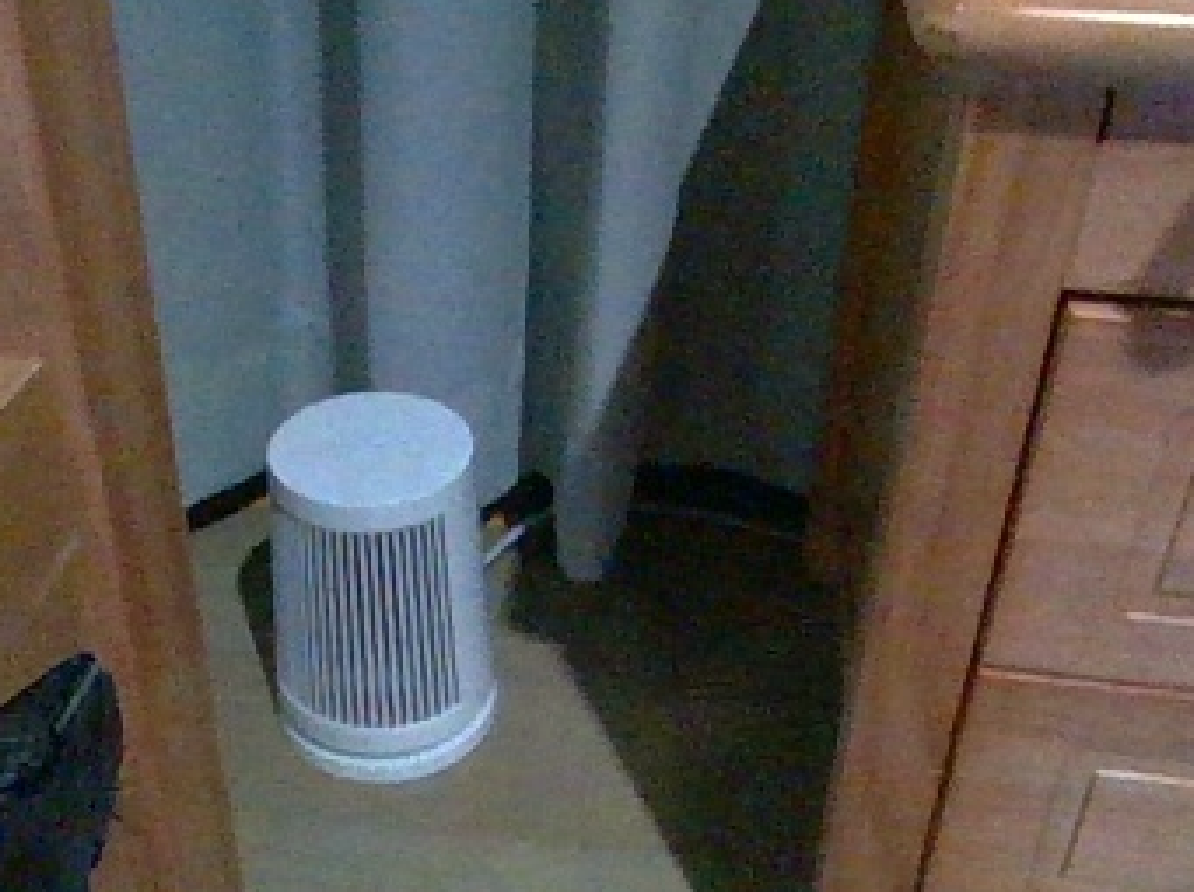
[request] What does the small white ribbed canister measure across? Measure in meters.
[reply] 0.122
[request] From the image, estimate how long the small white ribbed canister really is. Measure in meters.
[reply] 0.229
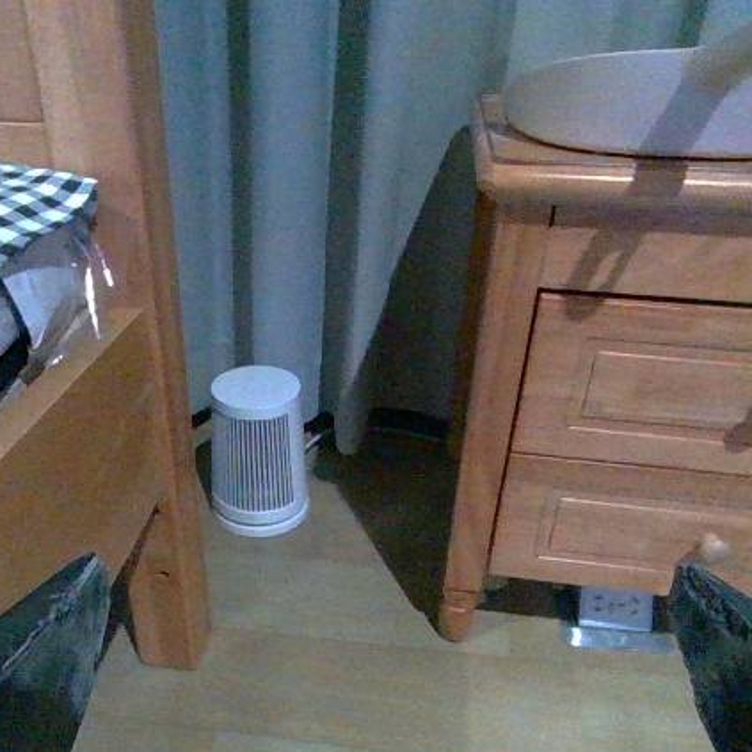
[request] What does the small white ribbed appliance measure across? Measure in meters.
[reply] 0.115
[request] From the image, estimate how long the small white ribbed appliance really is. Measure in meters.
[reply] 0.223
